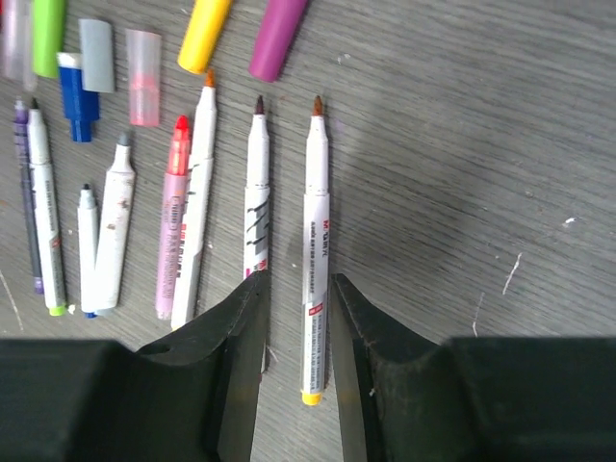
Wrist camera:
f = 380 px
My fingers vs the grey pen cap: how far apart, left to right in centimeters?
left by 9.0
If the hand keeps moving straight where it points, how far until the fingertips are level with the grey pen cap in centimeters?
9.3
